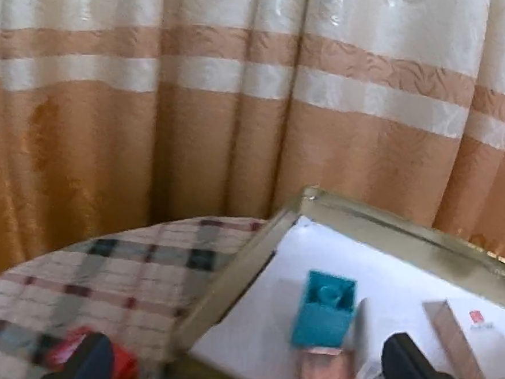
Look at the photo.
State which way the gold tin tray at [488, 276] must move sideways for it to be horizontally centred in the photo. left
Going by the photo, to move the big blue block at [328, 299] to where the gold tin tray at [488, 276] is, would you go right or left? right
